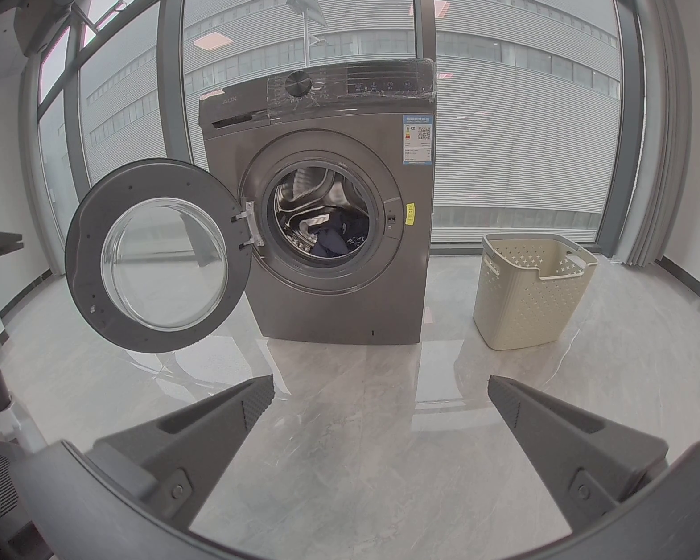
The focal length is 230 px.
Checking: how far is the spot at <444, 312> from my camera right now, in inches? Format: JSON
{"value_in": 36.1}
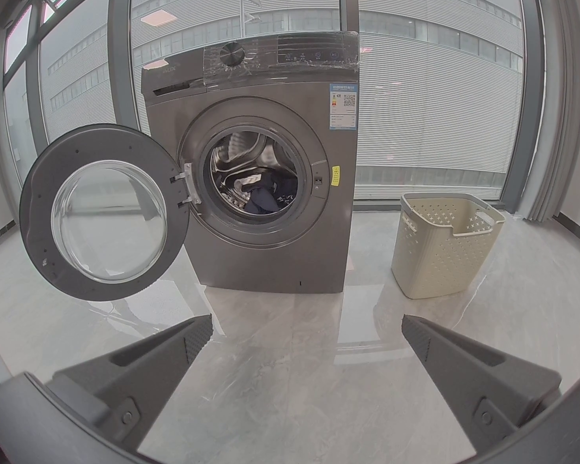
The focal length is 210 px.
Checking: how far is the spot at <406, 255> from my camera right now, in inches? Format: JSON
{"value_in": 27.1}
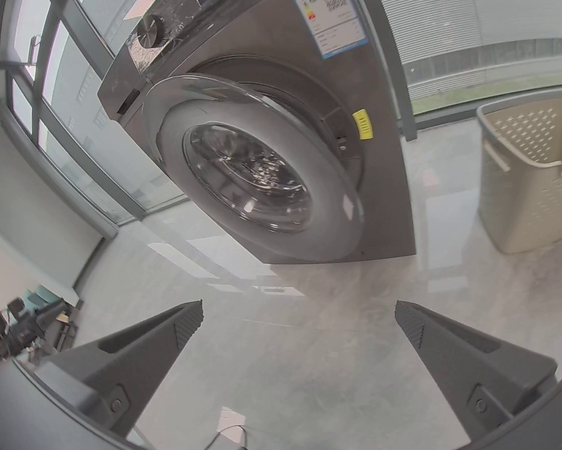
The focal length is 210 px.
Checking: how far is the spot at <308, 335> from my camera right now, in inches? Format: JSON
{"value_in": 24.5}
